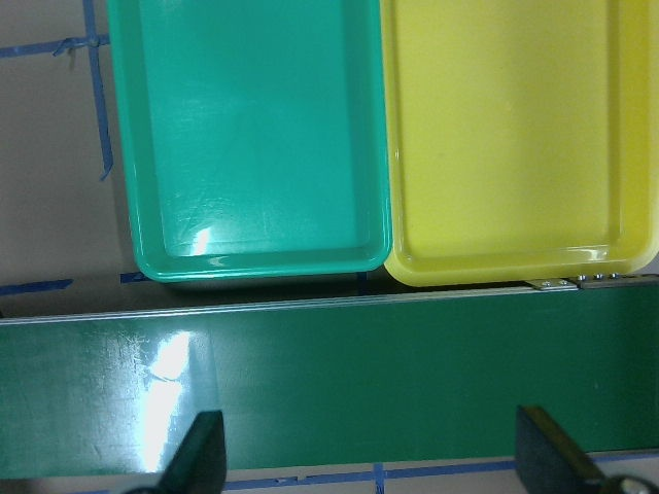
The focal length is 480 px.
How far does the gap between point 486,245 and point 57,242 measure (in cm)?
43.7

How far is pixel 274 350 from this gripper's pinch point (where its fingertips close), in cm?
27.9

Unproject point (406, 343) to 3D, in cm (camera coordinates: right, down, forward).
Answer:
(6.6, 8.5, 42.4)

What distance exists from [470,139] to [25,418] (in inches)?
19.60

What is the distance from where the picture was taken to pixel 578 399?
423 millimetres

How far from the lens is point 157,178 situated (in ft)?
1.569

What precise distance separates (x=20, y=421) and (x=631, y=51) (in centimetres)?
66.6

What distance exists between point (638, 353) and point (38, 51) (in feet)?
2.061

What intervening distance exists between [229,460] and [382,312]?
19.9 cm

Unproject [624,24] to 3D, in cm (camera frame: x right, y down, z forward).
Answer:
(27.2, -20.7, 44.1)

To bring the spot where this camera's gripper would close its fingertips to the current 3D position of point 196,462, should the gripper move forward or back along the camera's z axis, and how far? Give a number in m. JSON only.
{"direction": "back", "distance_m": 0.043}

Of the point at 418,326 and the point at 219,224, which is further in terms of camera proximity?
the point at 219,224

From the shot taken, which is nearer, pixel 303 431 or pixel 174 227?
pixel 303 431

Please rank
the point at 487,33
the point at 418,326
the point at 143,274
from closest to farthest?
the point at 418,326 < the point at 487,33 < the point at 143,274

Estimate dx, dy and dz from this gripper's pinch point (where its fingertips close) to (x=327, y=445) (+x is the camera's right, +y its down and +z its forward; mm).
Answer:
(-15, 123, 277)

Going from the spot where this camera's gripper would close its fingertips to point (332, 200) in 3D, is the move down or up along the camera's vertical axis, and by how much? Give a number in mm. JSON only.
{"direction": "up", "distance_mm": 104}

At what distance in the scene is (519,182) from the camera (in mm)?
469

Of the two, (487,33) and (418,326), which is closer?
(418,326)

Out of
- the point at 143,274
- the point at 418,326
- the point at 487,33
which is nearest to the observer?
the point at 418,326

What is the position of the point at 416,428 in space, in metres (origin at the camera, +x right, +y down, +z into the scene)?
(0.076, 0.164, 0.432)

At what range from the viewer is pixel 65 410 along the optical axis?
1.453ft

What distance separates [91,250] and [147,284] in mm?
67

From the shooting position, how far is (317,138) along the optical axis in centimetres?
46.7

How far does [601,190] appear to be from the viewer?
467 millimetres

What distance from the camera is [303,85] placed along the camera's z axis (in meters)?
0.461

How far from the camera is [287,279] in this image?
489mm

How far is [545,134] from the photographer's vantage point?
46.3cm
